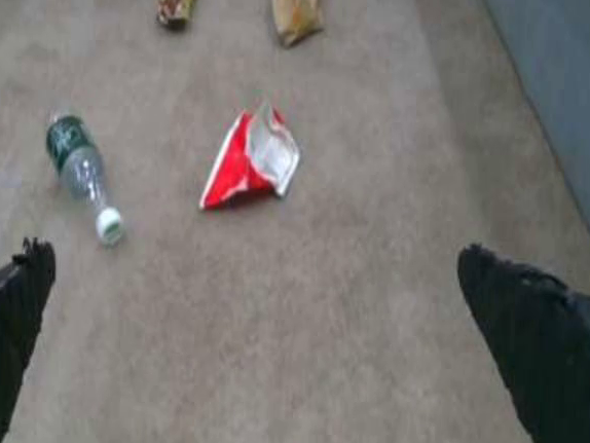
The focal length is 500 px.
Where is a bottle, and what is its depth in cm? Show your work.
Location: (76, 157)
Edges: (68, 186), (103, 171)
Apparent span = sqrt((103 - 68)^2 + (186 - 171)^2) = 38 px
True span: about 4.6 cm
Distance = focal length * true span / apparent span = 500 * 4.6 / 38 = 60.5 cm
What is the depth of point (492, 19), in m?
0.83
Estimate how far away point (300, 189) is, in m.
0.64
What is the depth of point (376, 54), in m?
0.81
